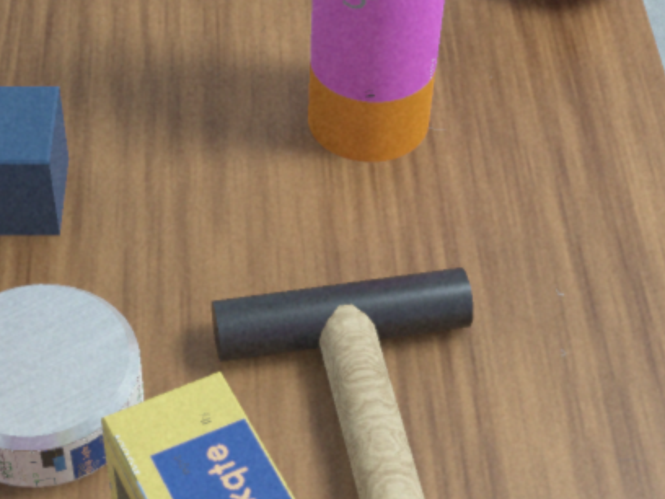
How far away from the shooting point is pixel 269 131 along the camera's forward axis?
0.745 m

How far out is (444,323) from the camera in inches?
25.66

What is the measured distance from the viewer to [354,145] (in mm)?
727

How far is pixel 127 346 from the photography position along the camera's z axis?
0.610 metres

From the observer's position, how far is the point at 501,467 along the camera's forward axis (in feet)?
2.038

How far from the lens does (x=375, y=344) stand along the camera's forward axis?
0.633 meters

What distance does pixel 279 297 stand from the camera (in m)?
0.642

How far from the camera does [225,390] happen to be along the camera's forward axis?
1.365 feet
